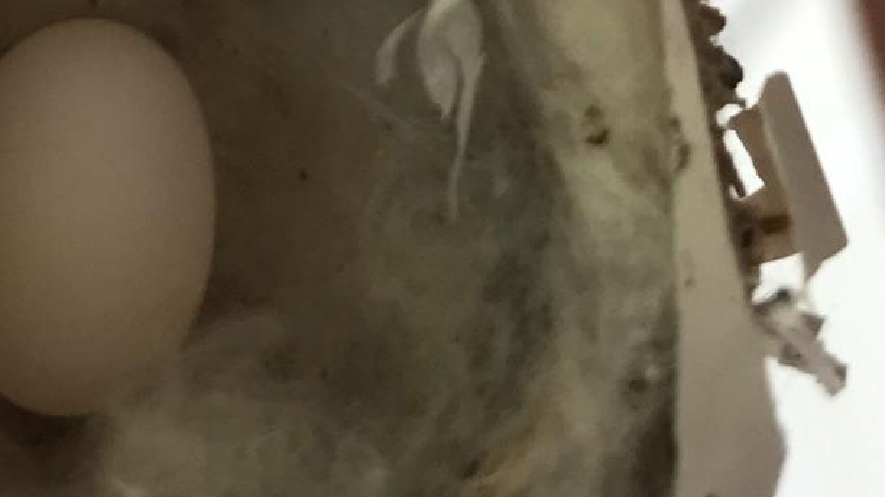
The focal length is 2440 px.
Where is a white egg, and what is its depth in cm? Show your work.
Pixel: (77, 215)
Edge pixels: (49, 412), (99, 20)
Span in pixels = sqrt((99 - 49)^2 + (412 - 20)^2) = 395 px
Physical span ≈ 1.3 cm
Depth = focal length * physical span / span in pixels = 2440 * 1.3 / 395 = 8.0 cm
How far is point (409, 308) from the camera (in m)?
0.08
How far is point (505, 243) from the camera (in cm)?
7.4
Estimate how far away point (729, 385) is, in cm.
6.6
